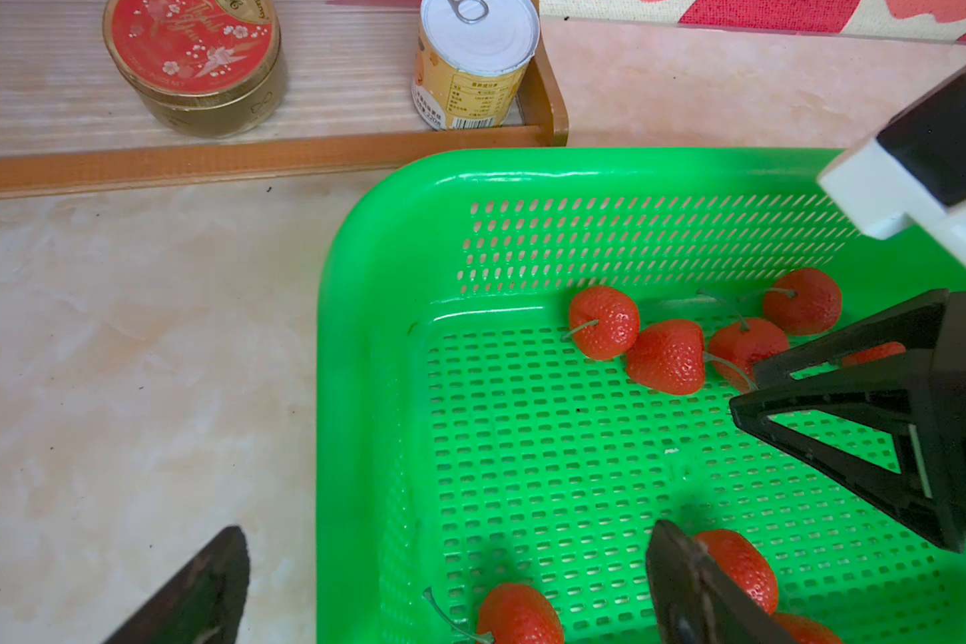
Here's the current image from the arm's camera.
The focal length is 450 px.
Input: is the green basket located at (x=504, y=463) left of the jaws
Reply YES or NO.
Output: NO
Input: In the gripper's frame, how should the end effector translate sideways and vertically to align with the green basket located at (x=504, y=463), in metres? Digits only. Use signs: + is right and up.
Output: 0.033, -0.095
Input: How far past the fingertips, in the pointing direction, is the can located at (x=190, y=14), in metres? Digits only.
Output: 0.250
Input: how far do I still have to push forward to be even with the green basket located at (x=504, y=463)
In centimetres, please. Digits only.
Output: 11.1
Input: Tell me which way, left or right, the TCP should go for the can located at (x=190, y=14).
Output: left
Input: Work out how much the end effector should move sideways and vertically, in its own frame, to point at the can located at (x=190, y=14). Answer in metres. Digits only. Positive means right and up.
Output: -0.152, 0.106
